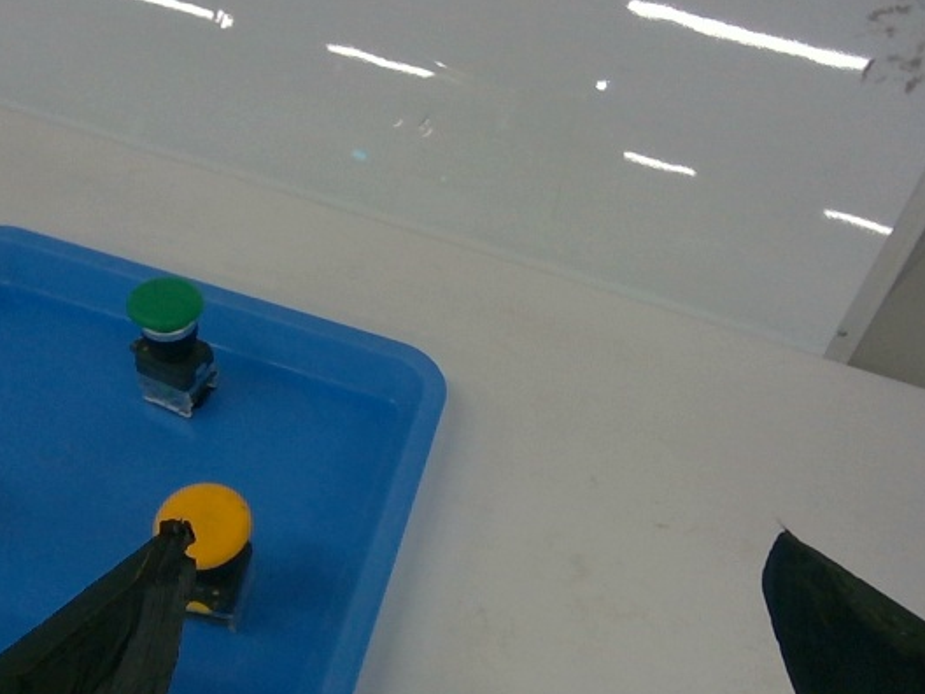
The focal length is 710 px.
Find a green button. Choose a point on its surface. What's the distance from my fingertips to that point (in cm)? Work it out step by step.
Where the fingertips would meet: at (477, 560), depth ≈ 10.1 cm
Green button: at (167, 307), depth ≈ 35.2 cm
Forward = object depth − fingertip depth = 35.2 − 10.1 = 25.1 cm
Right of the fingertips ≈ -13.3 cm
Down from the fingertips ≈ -7.0 cm
Straight-line distance = √(forward² + right² + down²) = √(25.1² + (-13.3)² + (-7.0)²) = 29.3 cm
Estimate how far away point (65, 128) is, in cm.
57.3
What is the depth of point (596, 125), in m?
0.508
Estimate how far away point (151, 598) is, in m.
0.086
